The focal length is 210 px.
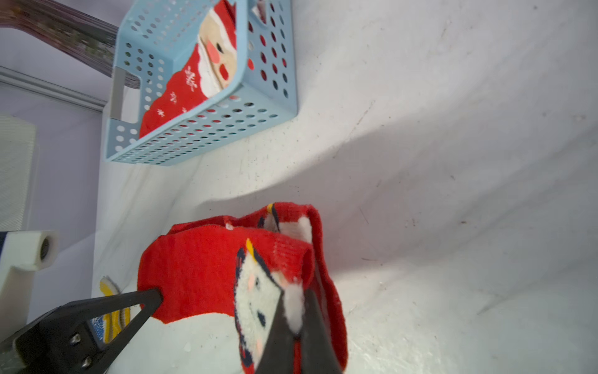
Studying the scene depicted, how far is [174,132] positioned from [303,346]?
22.2 centimetres

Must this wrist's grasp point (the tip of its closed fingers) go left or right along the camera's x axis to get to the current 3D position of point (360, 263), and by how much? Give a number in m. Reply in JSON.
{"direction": "right", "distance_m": 0.050}

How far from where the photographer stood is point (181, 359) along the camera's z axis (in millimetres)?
284

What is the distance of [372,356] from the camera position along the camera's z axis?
15.1 cm

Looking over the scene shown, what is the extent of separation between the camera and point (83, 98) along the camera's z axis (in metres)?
0.64

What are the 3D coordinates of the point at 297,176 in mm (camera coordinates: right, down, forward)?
(3, -6, 207)

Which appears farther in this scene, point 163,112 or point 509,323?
point 163,112

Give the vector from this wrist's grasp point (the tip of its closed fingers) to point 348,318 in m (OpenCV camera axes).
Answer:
(0.041, 0.047, 0.068)

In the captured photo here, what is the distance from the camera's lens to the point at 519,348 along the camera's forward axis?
4.40 inches

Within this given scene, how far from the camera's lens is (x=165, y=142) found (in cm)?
24.5

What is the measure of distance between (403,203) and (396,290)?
0.187 ft

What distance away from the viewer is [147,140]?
227 mm

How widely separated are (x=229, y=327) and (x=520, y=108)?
0.30 meters

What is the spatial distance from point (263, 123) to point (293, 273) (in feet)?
0.56

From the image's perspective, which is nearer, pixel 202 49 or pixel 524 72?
pixel 524 72

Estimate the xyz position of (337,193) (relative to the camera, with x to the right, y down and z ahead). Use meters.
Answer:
(0.036, 0.008, 0.181)

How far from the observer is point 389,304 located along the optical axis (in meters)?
0.15

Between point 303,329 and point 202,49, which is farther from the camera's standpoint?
point 202,49

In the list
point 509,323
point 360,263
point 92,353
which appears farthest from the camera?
point 92,353

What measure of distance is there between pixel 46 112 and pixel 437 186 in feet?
3.06

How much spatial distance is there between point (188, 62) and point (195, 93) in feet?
0.10

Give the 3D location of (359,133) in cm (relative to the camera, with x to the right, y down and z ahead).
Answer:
(5.4, -3.9, 17.5)

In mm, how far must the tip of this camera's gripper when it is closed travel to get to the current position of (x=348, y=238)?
87

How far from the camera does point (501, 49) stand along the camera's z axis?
0.13 metres

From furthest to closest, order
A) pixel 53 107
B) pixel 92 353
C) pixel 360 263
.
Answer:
pixel 53 107 > pixel 92 353 > pixel 360 263

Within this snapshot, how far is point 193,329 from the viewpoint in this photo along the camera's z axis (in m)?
0.28

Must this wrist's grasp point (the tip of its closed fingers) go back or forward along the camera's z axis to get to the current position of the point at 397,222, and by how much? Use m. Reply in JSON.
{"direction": "forward", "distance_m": 0.056}
